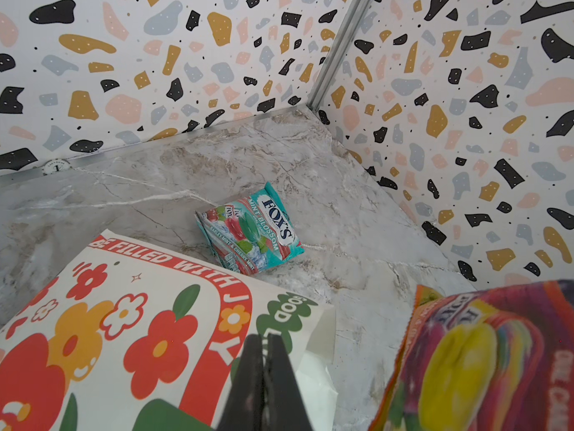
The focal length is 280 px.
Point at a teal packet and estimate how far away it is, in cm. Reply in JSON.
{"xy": [247, 228], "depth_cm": 44.3}
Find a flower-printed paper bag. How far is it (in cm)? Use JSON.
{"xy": [119, 350], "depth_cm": 16.6}
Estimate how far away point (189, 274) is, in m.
0.204
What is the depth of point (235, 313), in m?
0.168
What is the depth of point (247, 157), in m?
0.585
